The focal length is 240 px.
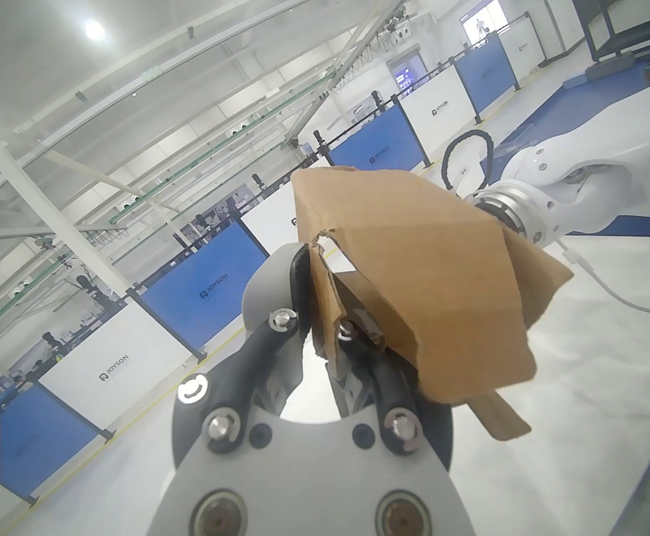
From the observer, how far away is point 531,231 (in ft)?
0.704

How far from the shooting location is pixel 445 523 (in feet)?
0.144

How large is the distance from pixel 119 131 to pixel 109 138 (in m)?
0.217

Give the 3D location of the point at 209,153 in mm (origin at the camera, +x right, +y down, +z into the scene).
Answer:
(-2333, -2535, 5273)

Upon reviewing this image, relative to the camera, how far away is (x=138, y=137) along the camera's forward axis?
14.109 feet

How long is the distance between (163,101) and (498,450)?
6073 millimetres

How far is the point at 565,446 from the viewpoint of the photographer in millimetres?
229

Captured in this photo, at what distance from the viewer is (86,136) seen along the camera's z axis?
383.7 centimetres

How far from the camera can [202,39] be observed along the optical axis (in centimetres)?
362.0

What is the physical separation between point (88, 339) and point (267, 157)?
16.060 feet

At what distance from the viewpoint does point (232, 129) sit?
543.5cm

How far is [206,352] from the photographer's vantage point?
3.201m

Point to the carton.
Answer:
[422, 283]

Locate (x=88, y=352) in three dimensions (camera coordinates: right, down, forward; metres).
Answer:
(-2.649, 0.979, 2.670)

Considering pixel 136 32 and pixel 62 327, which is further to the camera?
pixel 62 327

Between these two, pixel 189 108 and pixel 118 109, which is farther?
pixel 189 108

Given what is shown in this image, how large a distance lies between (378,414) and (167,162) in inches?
249.94

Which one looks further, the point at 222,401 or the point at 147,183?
the point at 147,183
